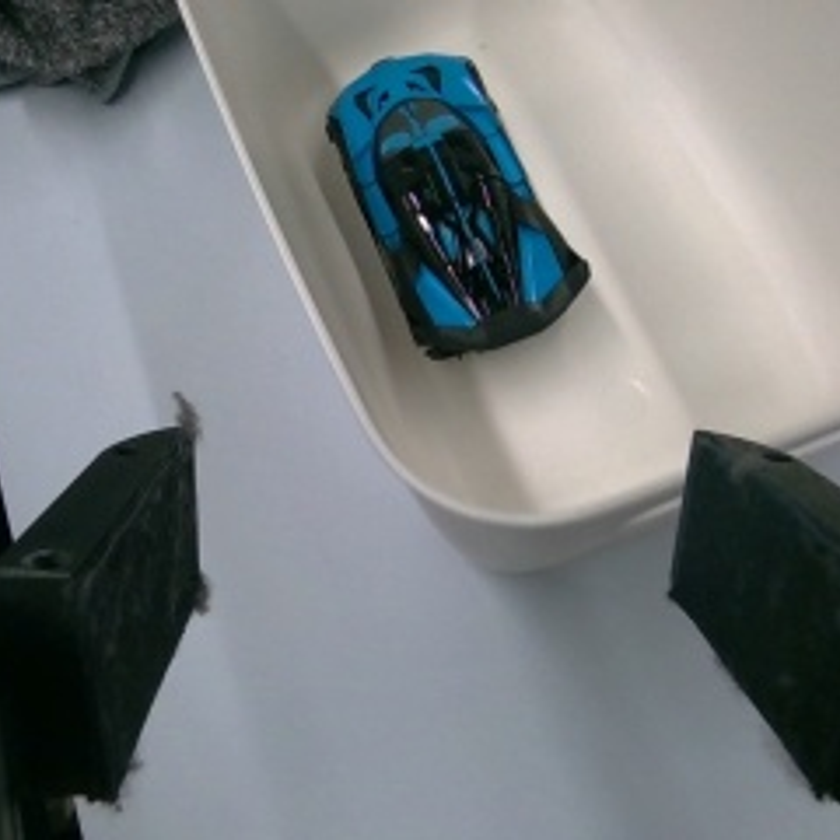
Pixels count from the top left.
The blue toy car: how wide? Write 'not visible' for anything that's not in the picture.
roughly 0.06 meters
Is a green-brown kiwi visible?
no
